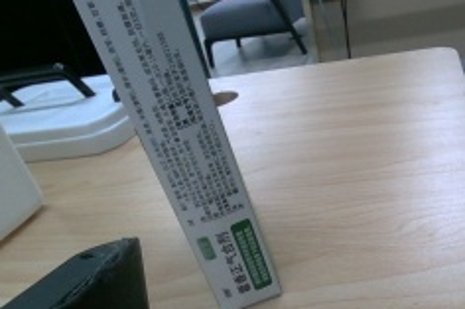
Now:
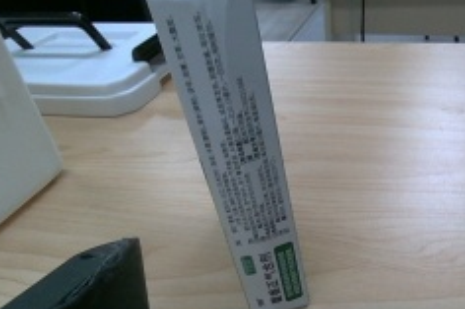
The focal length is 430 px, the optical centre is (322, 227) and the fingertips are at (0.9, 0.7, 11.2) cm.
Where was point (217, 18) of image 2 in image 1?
out of view
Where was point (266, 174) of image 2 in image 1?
[207, 140]
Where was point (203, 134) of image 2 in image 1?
[133, 99]
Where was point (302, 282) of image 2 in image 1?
[269, 268]
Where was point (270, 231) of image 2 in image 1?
[223, 206]
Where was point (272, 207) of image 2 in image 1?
[220, 179]
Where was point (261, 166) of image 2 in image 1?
[199, 131]
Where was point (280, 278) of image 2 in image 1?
[244, 262]
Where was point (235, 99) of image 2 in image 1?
[159, 56]
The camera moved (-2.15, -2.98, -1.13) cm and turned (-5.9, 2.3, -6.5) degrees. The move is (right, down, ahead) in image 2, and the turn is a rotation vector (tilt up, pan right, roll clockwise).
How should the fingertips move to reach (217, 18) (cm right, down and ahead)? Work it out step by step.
Match in image 1: out of view, so can't triangulate
Depth ≈ 12.0 cm
Right of the camera = (x - centre x) × depth / focal length = (217 - 322) × 12.0 / 430 = -2.9 cm
Down from the camera = (y - centre y) × depth / focal length = (18 - 227) × 12.0 / 430 = -5.8 cm
Offset = (right, down, depth) - fingertips = (-2.9, -5.8, 12.0) - (0.9, 0.7, 11.2) = (-3.8, -6.5, 0.8) cm
Would closing now pinch that exact spot? no
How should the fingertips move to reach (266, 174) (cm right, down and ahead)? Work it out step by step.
Match in image 1: (207, 140)
Lens distortion: small
Without the rotation = (207, 140) rotated by (5.9, -2.3, 6.5) degrees = (198, 77)
Parallax in y = 77 - 174 = -97 px
Pixels from centre = 77 - 227 = -150 px
Depth = (focal length × move down - pixels from centre × move ahead) / parallax = (430 × (-2.98) - (-150) × (-1.13)) / (-97) = (-1281.4 - 169.5) / (-97) = -1450.9 / (-97) = 15.0 cm
Right of the camera = (x - centre x) × depth / focal length = (266 - 322) × 15.0 / 430 = -2.0 cm
Down from the camera = (y - centre y) × depth / focal length = (174 - 227) × 15.0 / 430 = -1.8 cm
Offset = (right, down, depth) - fingertips = (-2.0, -1.8, 15.0) - (0.9, 0.7, 11.2) = (-2.9, -2.5, 3.8) cm
Would closing now pinch that exact spot? no
